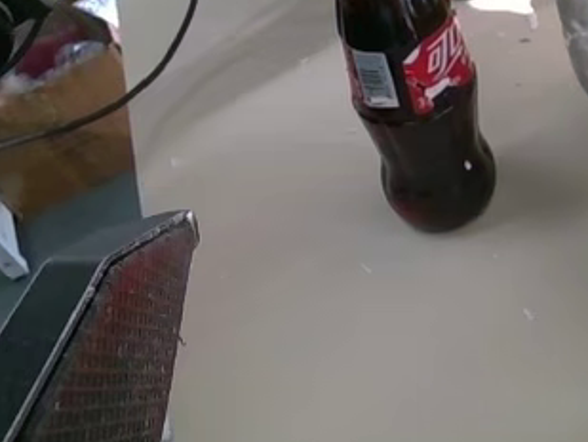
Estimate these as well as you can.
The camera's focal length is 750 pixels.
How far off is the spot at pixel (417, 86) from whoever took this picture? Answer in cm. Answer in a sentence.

Seen from the camera, the spot at pixel (417, 86) lies at a depth of 30.4 cm.

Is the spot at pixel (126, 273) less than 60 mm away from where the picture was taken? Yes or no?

no

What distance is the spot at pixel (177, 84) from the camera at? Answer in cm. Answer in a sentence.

In this image, the depth of the spot at pixel (177, 84) is roughly 53.4 cm.

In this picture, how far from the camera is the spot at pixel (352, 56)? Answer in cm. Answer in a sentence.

The spot at pixel (352, 56) has a depth from the camera of 30.6 cm.

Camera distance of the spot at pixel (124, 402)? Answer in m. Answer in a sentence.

Looking through the camera, the spot at pixel (124, 402) is about 0.078 m away.

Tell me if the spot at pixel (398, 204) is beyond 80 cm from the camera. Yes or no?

no

